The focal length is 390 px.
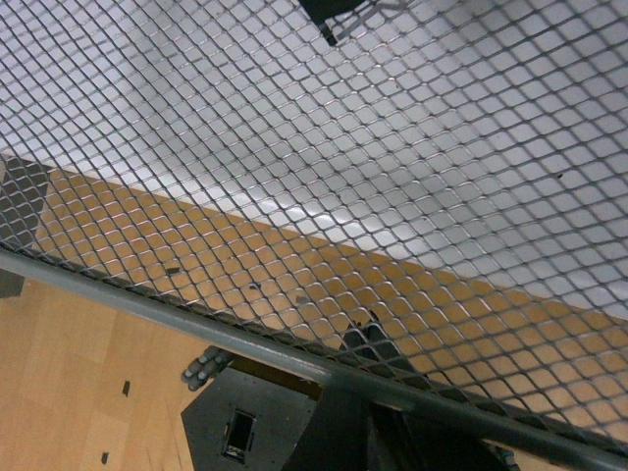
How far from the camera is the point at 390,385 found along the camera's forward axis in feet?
0.238

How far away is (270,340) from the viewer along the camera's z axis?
0.257ft

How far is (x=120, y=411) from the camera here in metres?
0.975

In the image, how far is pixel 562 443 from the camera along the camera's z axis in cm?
6.6

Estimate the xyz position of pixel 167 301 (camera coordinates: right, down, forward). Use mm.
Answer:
(-31, 13, 82)

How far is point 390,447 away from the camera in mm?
74

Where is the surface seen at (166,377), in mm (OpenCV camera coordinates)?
(-364, 337, 955)

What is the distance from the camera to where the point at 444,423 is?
2.57 inches

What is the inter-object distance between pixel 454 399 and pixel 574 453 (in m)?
0.020

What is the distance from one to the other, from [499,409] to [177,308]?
0.066 metres

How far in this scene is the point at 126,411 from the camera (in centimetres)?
97.2

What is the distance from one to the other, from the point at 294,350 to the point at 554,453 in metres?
0.048

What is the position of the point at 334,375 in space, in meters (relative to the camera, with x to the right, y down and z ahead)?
(0.004, 0.026, 0.074)

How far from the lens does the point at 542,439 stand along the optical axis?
6.7 centimetres

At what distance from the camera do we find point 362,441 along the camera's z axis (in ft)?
0.206

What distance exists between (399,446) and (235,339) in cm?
3.6
